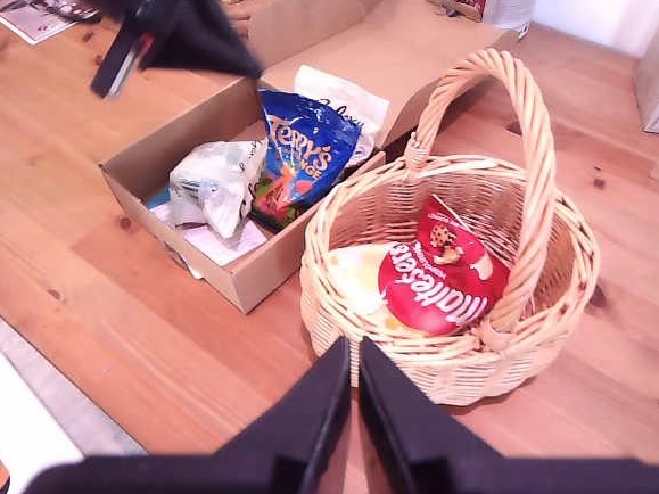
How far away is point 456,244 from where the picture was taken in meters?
0.42

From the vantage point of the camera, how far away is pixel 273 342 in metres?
0.47

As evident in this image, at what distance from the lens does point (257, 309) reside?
1.597 ft

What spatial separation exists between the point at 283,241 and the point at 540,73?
462mm

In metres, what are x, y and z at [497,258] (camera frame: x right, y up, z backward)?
(0.152, -0.011, -0.462)

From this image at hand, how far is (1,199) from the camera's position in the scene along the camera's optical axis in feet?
1.91

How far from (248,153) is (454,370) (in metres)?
0.30

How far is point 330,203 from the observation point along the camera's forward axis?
40.1cm

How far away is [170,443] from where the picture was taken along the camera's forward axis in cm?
41.6

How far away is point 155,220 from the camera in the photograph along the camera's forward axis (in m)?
0.48

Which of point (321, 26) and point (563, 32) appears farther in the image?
point (563, 32)

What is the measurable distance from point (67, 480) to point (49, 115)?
0.72m

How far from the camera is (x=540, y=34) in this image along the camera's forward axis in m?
0.74

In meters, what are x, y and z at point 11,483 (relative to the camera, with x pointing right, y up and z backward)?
(-0.238, -0.177, -0.394)

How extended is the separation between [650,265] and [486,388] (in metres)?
0.26

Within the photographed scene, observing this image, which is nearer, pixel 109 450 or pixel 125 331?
pixel 109 450

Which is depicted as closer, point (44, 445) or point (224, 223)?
point (44, 445)
